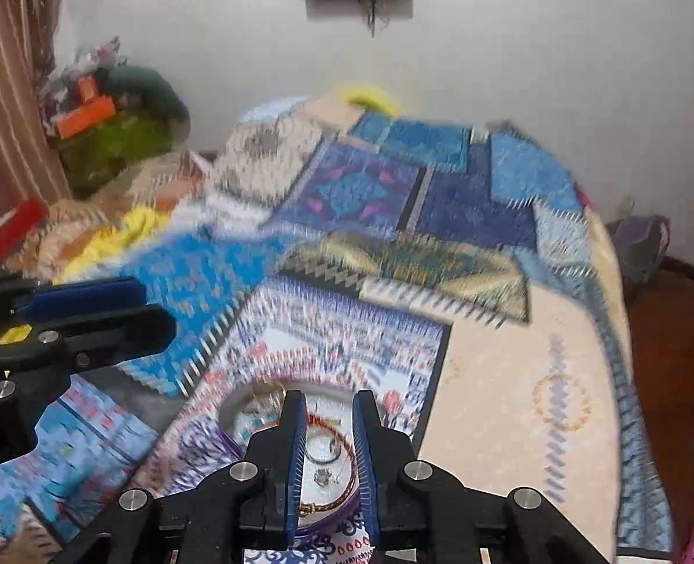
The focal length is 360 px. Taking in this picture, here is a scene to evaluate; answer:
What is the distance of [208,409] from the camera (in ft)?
0.73

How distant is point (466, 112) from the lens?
1266 millimetres

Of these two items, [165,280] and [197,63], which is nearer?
[165,280]

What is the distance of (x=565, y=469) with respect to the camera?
0.19 meters

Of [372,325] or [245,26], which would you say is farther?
[245,26]

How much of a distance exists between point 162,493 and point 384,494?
0.583 feet

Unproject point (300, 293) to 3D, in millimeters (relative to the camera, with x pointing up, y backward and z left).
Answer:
(-10, -312, 41)

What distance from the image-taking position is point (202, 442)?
0.20 meters

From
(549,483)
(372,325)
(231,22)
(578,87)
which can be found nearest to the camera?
(549,483)

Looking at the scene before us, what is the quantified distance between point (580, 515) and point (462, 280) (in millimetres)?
236

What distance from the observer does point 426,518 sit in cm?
6.3

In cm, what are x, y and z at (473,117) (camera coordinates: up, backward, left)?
(66.8, -127.0, -51.4)

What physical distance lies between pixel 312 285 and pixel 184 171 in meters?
0.89

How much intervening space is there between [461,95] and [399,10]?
413mm

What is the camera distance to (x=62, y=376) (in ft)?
0.26

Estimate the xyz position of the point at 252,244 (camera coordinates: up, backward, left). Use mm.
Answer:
(50, -445, 120)

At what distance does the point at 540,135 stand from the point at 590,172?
0.942ft

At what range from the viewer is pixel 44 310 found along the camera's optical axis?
0.10 metres

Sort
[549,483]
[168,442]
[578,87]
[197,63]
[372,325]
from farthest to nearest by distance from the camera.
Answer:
[197,63], [578,87], [372,325], [168,442], [549,483]

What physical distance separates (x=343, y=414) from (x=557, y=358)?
19.8 centimetres

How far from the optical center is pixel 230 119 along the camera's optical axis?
60.58 inches

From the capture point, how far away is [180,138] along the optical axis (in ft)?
5.45

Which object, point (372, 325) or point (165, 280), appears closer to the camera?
point (372, 325)
